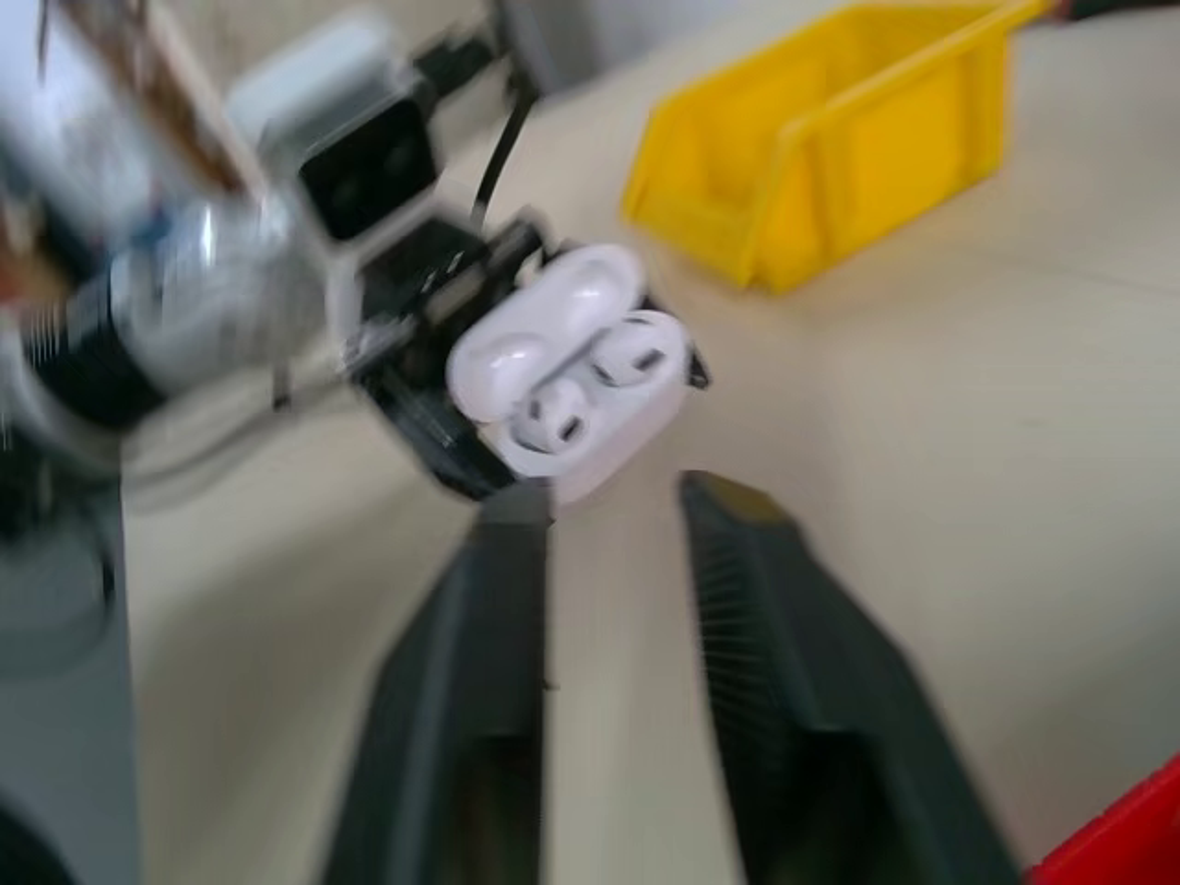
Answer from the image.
### Jaw opening for the earbud at pixel [550, 424]?
a. 20 mm
b. 5 mm
c. 42 mm
d. 10 mm
a.

